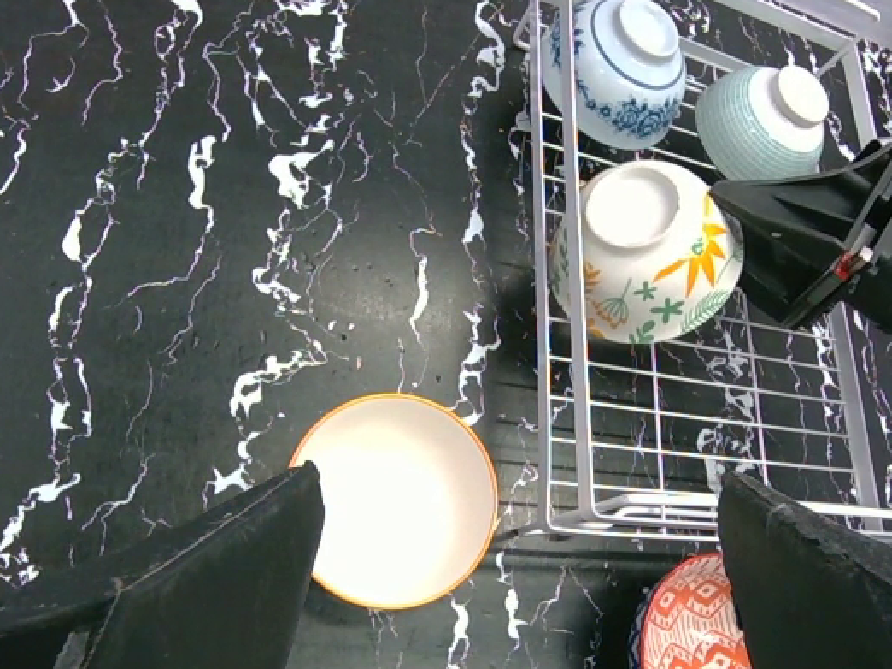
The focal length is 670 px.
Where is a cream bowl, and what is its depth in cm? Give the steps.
Location: (407, 476)
Edge pixels: (378, 396), (419, 604)
Size in the image = √((419 - 378)² + (604 - 396)²) = 212 px
Real size ≈ 11.0 cm
Depth = focal length × real size / size in the image = 670 × 11.0 / 212 = 34.8 cm
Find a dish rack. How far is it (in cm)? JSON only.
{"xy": [643, 425], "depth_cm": 48.1}
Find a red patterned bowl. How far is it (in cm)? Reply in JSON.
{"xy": [696, 666], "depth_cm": 43.2}
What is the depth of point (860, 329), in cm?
60.5
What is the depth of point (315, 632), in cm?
36.0
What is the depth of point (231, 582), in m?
0.10
